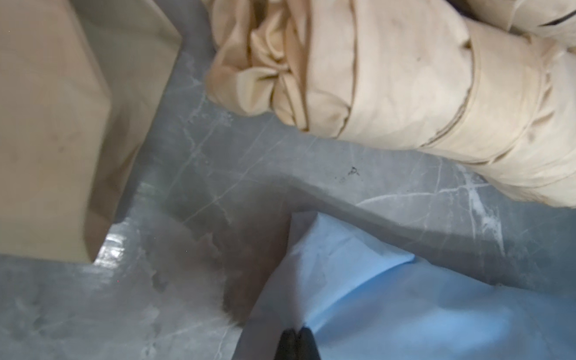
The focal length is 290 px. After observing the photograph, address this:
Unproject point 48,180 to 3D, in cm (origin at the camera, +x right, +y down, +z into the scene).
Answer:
(-5.0, 0.0, 6.2)

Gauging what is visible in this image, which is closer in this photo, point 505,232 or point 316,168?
point 316,168

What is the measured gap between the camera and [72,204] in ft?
0.211

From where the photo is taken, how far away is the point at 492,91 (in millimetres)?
81

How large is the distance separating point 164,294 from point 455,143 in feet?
0.379

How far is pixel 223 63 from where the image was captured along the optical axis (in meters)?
0.078

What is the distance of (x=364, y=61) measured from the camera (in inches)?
2.59

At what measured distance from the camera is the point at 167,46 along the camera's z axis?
9.8 cm

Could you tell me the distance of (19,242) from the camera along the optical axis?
7.1 cm

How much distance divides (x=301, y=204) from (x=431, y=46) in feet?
0.236

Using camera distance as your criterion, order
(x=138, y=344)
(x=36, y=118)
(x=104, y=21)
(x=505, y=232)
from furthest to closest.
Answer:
(x=505, y=232) > (x=138, y=344) > (x=104, y=21) > (x=36, y=118)

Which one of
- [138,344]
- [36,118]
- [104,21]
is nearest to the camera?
[36,118]

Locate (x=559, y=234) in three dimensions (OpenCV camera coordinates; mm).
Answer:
(168, 31, 174)

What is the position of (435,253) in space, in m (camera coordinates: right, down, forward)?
(0.076, 0.036, 0.149)

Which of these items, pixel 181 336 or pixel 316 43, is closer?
pixel 316 43

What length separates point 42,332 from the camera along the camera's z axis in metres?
0.105

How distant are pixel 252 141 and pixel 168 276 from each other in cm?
5.8

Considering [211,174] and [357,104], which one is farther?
[211,174]

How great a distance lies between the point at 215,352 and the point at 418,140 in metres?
0.112

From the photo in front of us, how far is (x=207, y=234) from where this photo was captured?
11.4 cm

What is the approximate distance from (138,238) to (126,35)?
0.064m

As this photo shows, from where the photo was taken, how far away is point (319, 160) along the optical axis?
0.121m
